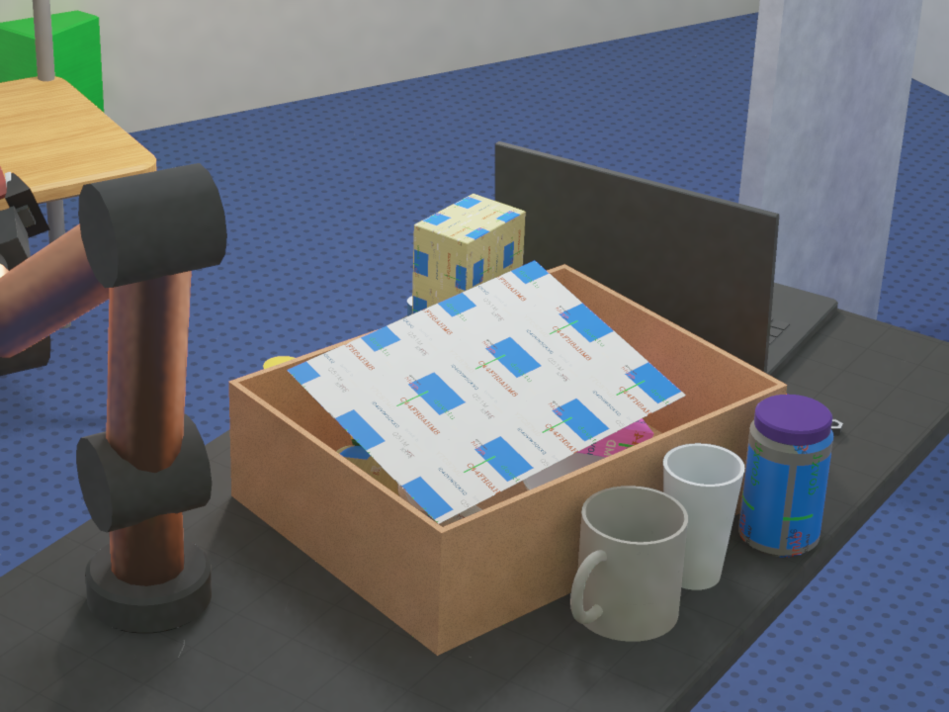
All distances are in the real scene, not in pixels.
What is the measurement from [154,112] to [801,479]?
9.397 feet

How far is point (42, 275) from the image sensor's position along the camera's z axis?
1.621 metres

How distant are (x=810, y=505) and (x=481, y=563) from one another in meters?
0.316

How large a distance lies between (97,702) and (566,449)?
1.510 feet

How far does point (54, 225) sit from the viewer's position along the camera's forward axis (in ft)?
11.660

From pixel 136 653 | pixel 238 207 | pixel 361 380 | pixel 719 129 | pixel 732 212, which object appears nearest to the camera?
pixel 136 653

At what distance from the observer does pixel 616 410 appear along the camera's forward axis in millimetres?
1869

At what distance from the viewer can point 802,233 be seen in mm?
3247

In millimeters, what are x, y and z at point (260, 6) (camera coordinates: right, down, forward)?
(-457, -746, 4458)

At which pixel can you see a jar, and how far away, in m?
(786, 475), 1.804 m

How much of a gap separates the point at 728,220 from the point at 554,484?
434 millimetres

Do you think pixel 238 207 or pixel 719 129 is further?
pixel 719 129

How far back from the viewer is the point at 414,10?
184.06 inches

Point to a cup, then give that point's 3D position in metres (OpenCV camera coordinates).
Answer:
(705, 505), at (0.194, 0.126, 1.751)

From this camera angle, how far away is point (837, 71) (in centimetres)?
317.1

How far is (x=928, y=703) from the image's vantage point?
9.224 ft

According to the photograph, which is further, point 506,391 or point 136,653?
point 506,391

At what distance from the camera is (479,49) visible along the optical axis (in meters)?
4.820

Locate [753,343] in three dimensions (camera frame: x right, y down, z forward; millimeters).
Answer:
(280, -12, 2092)
